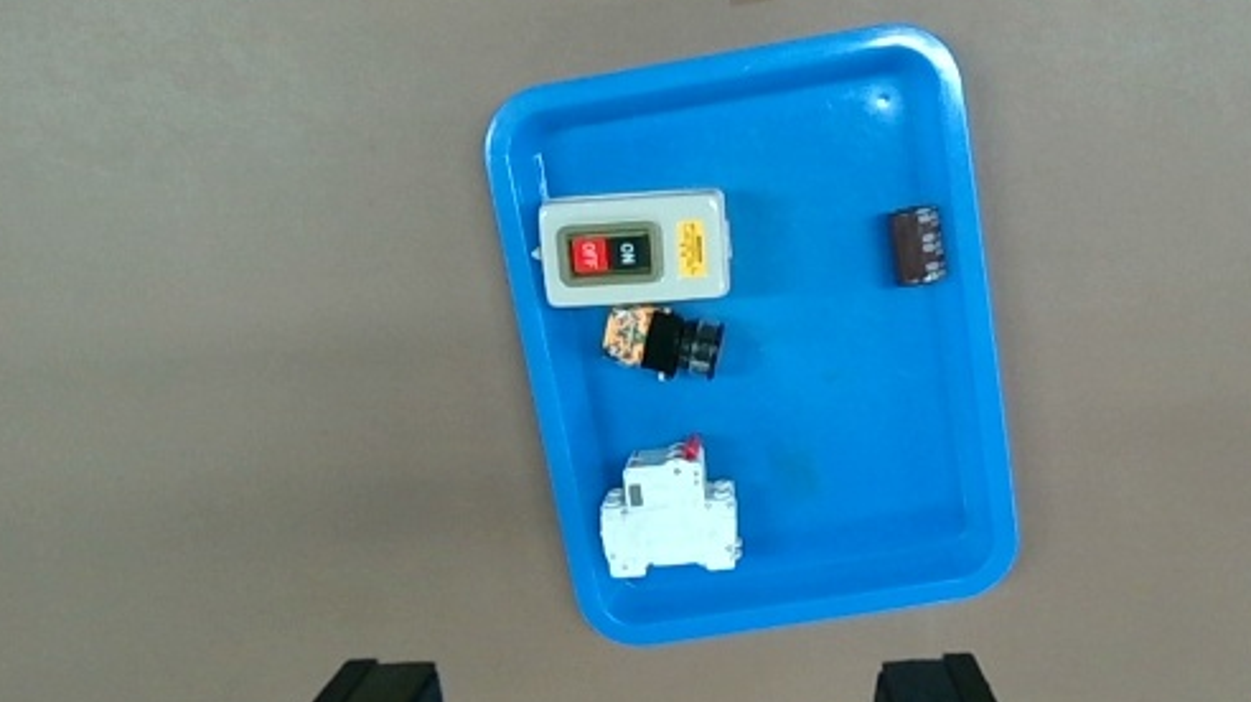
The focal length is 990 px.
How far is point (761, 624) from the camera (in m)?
0.590
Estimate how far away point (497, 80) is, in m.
0.564
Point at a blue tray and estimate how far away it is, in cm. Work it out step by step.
Position in the image: (853, 403)
Opposite edges: (712, 57), (806, 619)
Size in the image = √((806 − 712)² + (619 − 57)²) = 570 px
True size ≈ 32.9 cm
Distance from the camera = focal length × true size ÷ size in the image = 990 × 32.9 ÷ 570 = 57.1 cm
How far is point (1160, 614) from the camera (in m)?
0.615
